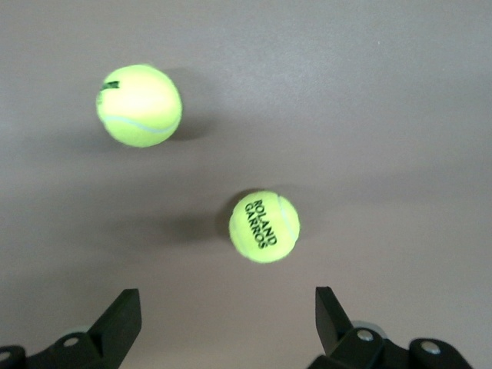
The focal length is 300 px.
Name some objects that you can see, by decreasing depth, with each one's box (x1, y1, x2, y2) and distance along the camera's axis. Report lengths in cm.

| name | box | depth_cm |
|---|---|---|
| yellow tennis ball | [229, 191, 300, 263] | 26.8 |
| yellow tennis ball | [96, 65, 182, 148] | 22.9 |

